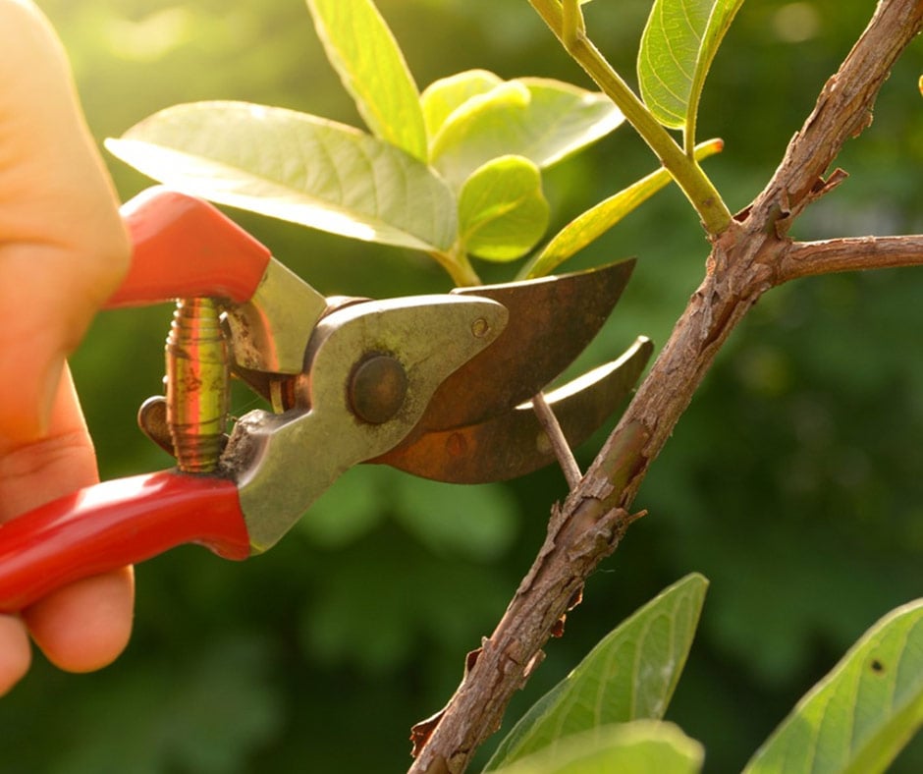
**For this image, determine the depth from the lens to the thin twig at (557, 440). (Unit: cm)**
33.8

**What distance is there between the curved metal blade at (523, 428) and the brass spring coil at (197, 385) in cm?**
7.3

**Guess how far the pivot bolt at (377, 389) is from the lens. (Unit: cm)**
32.8

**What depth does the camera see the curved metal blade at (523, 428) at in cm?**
35.6

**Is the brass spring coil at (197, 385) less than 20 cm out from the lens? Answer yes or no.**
no

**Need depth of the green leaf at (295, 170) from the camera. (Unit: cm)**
32.9

